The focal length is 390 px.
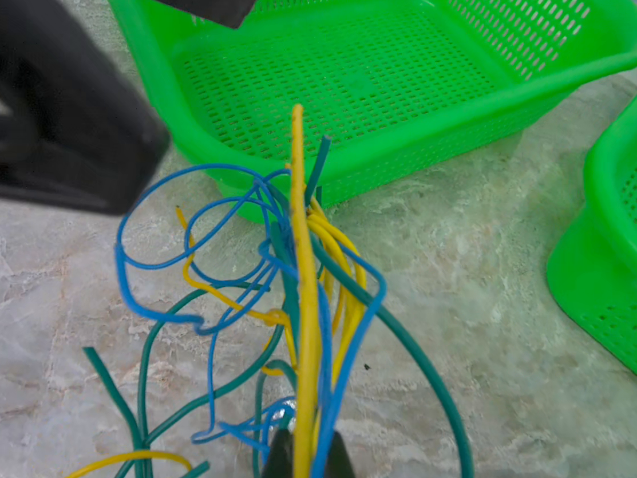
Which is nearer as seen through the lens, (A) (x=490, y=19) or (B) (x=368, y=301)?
(B) (x=368, y=301)

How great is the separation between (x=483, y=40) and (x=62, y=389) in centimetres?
45.5

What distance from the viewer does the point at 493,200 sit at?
321 mm

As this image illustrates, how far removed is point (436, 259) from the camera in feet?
0.938

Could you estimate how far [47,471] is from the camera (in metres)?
0.191

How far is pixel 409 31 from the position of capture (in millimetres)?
412

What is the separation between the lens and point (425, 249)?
288mm

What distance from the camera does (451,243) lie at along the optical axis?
295 millimetres

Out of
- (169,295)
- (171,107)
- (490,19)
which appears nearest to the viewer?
(171,107)

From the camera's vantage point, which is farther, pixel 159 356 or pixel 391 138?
pixel 159 356

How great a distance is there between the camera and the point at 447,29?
1.389ft

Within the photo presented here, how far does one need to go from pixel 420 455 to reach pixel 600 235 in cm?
15.0

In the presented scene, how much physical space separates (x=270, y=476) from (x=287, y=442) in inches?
0.41

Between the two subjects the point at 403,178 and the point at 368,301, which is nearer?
the point at 368,301

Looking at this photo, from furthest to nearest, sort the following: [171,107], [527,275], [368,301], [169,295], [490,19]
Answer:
[490,19], [527,275], [169,295], [171,107], [368,301]

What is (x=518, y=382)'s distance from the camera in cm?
25.3

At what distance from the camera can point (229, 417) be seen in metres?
0.215

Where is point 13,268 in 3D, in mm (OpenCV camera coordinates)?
(-187, 16, 234)

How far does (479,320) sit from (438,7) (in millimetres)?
339

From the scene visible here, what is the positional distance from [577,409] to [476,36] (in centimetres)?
34.0

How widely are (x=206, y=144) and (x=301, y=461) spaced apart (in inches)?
5.63

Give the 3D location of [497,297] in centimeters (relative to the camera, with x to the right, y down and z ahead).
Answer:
(12.8, 3.9, 27.9)

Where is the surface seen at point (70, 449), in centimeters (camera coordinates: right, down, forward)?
(-12.7, 10.0, 19.7)
